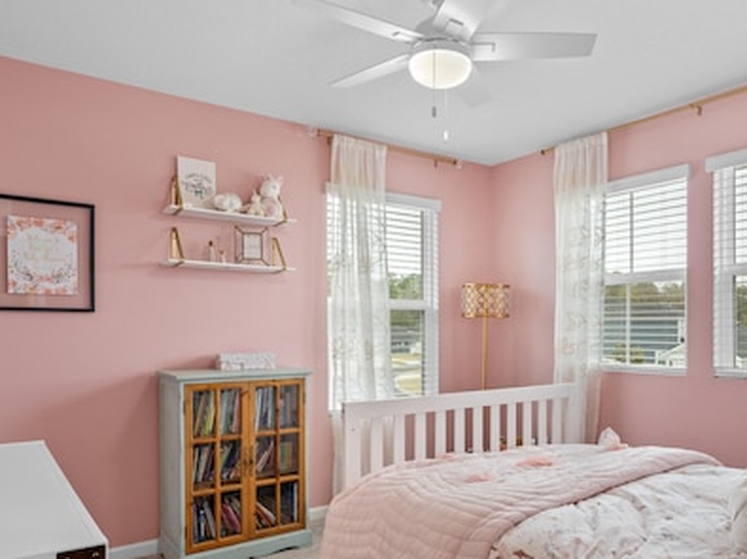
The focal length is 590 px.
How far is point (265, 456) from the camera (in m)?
3.25
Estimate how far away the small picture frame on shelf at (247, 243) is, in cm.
344.9
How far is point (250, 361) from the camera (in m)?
3.31
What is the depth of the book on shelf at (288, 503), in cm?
333.4
